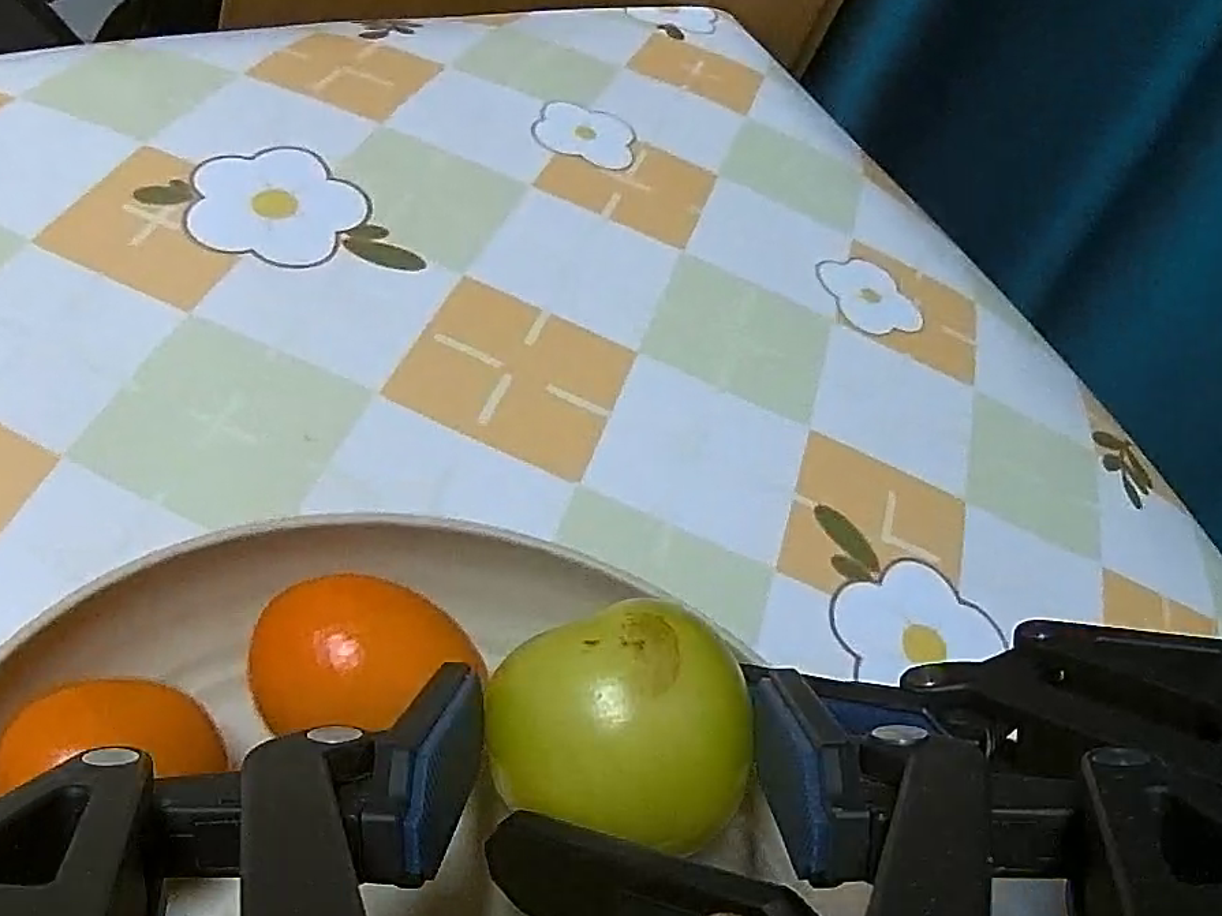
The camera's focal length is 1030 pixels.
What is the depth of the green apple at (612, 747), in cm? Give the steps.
True size: about 3.7 cm
Edge pixels: (589, 828), (656, 601)
Size in pixels = sqrt((656 - 589)^2 + (828 - 601)^2) = 237 px
Depth = focal length * true size / size in pixels = 1030 * 3.7 / 237 = 16.1 cm
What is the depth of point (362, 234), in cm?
28.6
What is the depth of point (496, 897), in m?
0.178
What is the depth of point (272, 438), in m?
0.232
